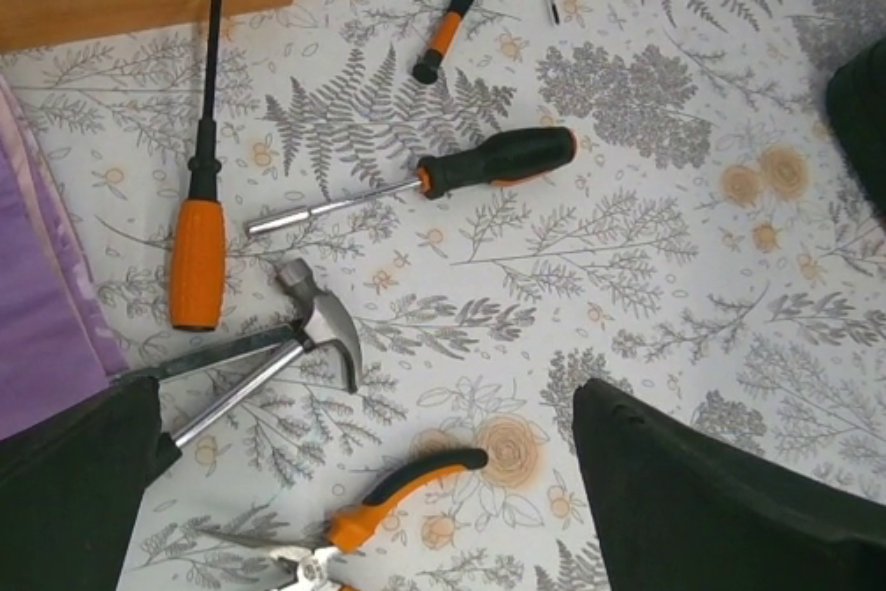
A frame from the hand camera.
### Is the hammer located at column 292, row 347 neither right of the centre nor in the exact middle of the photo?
yes

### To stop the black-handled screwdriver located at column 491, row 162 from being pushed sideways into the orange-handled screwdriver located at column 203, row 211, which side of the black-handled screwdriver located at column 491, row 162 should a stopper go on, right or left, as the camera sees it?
left

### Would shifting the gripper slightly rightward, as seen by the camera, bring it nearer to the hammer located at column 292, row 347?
no

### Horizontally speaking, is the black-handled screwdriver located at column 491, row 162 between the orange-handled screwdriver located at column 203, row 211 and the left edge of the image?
no

